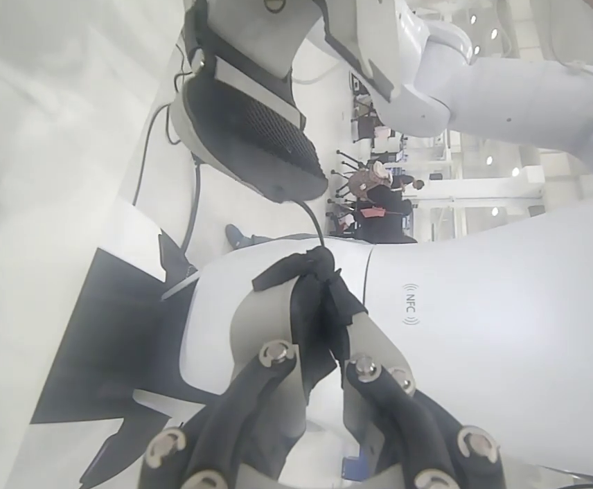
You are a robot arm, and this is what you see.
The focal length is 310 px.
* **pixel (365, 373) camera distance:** 0.081 m
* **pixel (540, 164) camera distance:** 4.586 m
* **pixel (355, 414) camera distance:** 0.079 m
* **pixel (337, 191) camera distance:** 4.427 m
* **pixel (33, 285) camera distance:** 0.232 m
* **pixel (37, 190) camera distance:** 0.242 m
